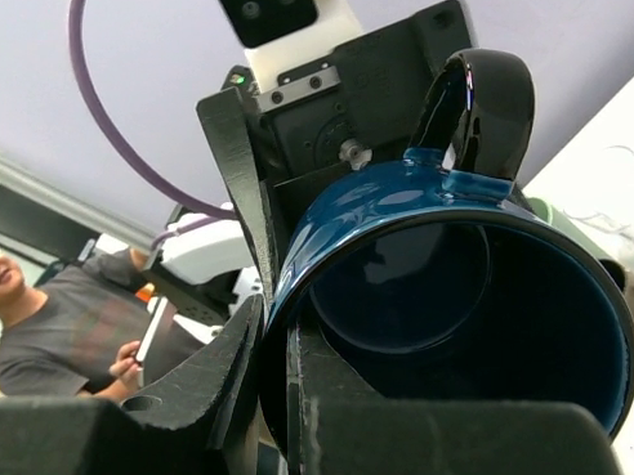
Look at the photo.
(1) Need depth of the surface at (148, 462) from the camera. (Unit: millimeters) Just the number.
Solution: 40
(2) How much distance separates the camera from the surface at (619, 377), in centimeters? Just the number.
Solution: 14
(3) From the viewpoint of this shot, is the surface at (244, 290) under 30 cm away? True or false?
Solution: False
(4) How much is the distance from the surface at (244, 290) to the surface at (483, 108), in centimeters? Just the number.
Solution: 47
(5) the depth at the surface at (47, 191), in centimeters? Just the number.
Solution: 77
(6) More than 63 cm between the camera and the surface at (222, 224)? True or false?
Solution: False
